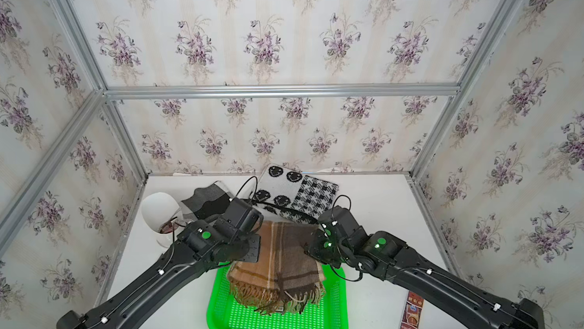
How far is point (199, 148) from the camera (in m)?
1.173
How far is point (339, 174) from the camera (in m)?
1.267
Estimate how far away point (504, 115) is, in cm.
82.9
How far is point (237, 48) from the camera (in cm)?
89.3
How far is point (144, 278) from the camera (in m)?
0.449
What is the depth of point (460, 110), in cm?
100.4
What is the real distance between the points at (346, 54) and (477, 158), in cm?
55.1
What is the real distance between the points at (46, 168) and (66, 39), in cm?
39.0
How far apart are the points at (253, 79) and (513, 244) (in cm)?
91.8
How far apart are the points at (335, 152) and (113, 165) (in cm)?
87.2
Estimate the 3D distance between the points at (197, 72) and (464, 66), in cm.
86.9
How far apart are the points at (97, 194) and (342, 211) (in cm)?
81.9
